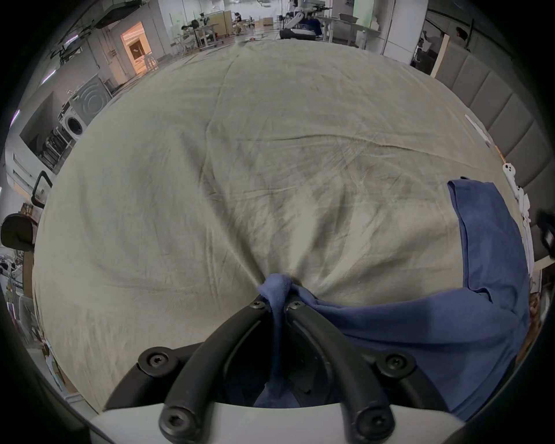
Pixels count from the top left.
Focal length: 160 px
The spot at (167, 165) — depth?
roughly 5.1 in

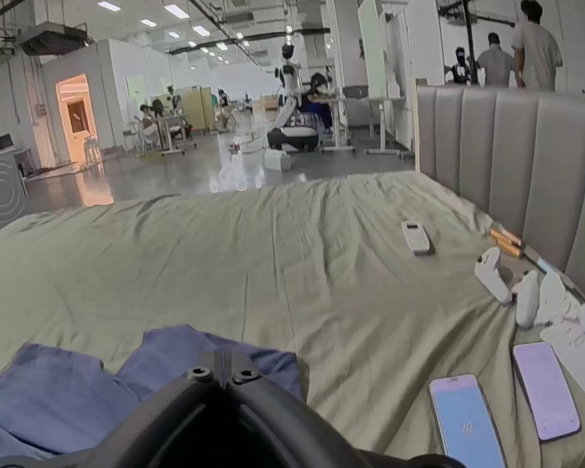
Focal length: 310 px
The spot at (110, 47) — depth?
roughly 213.0 in

